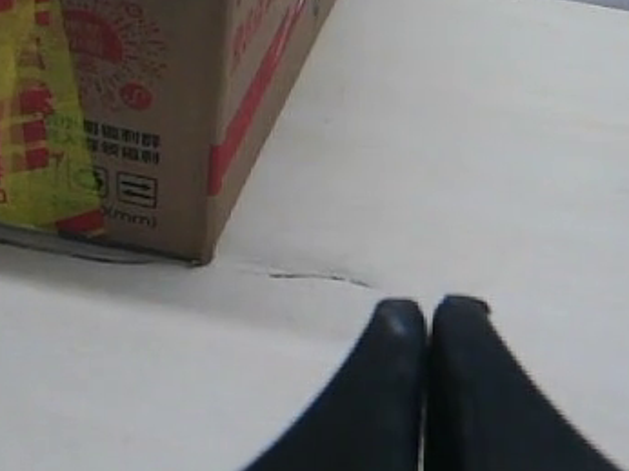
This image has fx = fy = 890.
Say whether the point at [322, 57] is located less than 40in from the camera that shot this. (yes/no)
yes
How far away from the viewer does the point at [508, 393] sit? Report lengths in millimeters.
89mm or so.
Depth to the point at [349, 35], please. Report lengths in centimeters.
Depth: 58cm.
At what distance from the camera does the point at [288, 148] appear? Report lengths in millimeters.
Looks like 472mm.
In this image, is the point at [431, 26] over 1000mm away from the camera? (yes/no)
no
